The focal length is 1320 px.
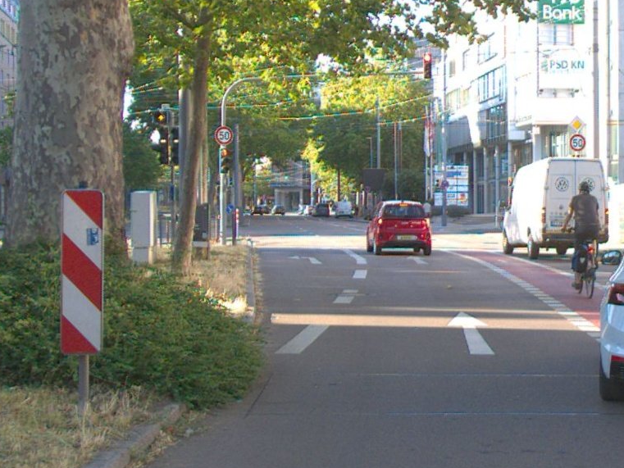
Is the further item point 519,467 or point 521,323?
point 521,323

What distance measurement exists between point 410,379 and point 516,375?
1.00 meters

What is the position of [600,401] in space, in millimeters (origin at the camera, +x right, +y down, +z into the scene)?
(2216, 1237, 10060)

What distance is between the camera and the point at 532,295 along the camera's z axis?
2081 centimetres

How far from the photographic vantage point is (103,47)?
1147cm

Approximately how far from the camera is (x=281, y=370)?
39.0 ft

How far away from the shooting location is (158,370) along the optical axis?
980 centimetres

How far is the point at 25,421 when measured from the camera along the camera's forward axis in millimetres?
8457

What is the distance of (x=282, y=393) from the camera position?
34.4 feet

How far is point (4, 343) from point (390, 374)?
333 cm

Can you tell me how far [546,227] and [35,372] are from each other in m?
25.9

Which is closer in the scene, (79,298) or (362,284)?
(79,298)

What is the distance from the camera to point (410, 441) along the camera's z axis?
849 centimetres

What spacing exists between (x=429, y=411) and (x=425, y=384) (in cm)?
143

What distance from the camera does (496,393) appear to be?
34.4ft

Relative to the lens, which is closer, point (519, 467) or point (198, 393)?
point (519, 467)

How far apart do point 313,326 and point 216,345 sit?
5.66 meters

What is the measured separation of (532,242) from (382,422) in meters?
27.2

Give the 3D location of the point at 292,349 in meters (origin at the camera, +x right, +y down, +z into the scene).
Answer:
(-0.19, 1.11, 13.62)

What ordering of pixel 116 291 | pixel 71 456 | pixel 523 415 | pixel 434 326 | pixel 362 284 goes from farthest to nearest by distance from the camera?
pixel 362 284 → pixel 434 326 → pixel 116 291 → pixel 523 415 → pixel 71 456

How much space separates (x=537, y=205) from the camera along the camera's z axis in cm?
3494

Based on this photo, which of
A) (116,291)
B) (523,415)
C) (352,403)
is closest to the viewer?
(523,415)

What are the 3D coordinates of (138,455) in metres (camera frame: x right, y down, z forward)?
(-0.99, 1.23, 7.98)
